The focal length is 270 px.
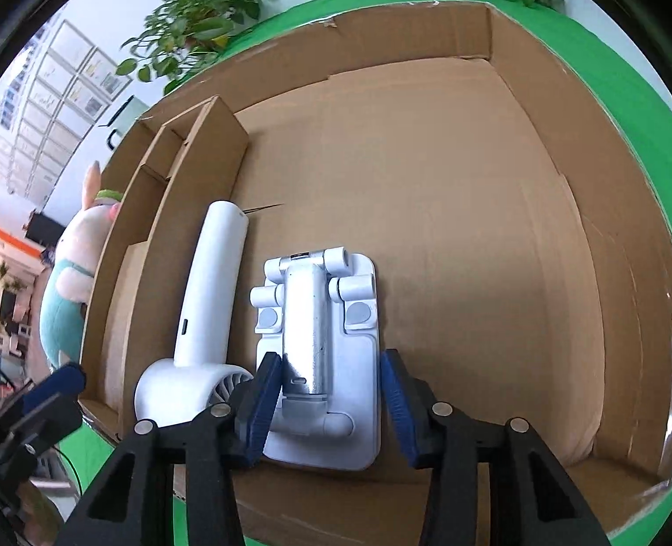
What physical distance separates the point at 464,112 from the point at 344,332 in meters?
0.192

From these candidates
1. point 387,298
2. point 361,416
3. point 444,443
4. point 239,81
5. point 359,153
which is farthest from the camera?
point 239,81

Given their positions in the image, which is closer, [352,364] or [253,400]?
[253,400]

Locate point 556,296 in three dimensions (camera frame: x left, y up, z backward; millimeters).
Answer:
(-120, -11, -110)

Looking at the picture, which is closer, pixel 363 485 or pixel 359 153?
pixel 363 485

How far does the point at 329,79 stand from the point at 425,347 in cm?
27.8

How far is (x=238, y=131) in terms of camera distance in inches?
8.49

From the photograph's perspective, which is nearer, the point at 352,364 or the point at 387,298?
the point at 352,364

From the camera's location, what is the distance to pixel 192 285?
0.141 metres

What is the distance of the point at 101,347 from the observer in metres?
0.138

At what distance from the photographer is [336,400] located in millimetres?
106

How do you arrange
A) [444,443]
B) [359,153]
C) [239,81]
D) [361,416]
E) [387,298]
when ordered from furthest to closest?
[239,81]
[359,153]
[387,298]
[361,416]
[444,443]

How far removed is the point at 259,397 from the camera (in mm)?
82

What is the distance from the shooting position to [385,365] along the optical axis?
0.107 metres

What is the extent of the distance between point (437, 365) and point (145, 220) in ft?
0.792

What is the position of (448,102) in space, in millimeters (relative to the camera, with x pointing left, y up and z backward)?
(-94, 144, -179)

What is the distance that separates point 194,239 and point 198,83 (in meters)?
0.222

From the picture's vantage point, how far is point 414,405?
78 millimetres

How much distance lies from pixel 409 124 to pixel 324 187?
0.279ft

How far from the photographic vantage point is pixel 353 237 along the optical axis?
165mm

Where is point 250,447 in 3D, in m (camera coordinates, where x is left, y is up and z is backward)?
(0.025, -0.051, -0.064)

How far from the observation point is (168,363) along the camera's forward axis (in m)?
0.123

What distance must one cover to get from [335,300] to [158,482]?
0.341 ft
